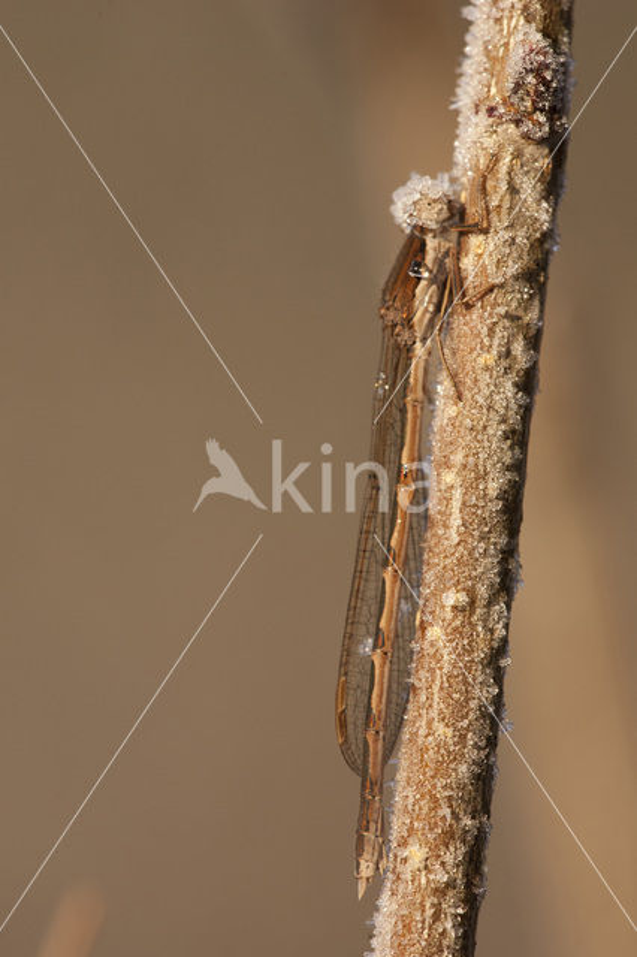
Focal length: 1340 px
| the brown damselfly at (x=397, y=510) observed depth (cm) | 6.7 |
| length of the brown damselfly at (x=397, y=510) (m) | 0.035 |
